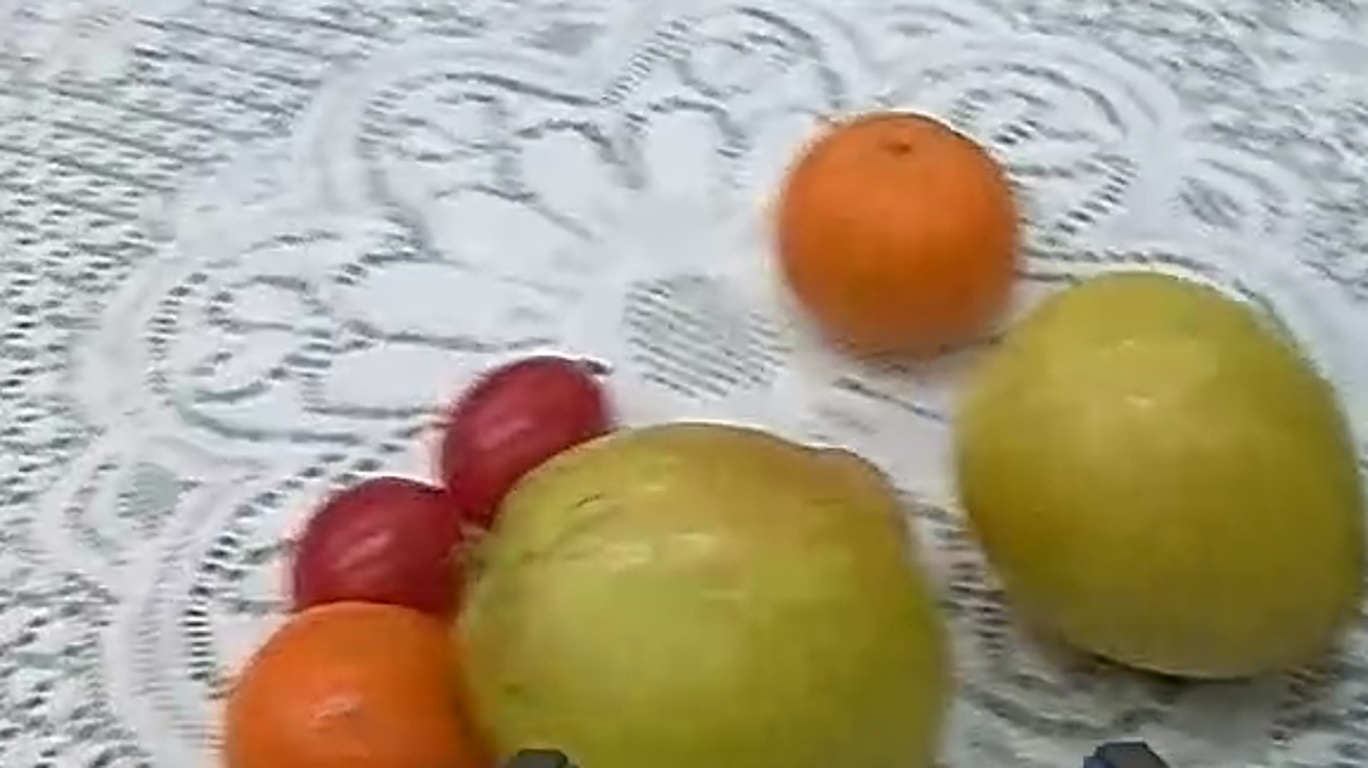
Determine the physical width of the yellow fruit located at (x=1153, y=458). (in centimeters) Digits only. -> 6.1
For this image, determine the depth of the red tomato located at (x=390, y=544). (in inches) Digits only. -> 10.9
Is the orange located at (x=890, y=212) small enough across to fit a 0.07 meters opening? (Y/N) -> Y.
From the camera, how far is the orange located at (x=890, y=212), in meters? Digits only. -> 0.318
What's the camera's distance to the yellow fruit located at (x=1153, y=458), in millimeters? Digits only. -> 252
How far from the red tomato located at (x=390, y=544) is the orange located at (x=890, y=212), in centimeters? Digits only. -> 10.7
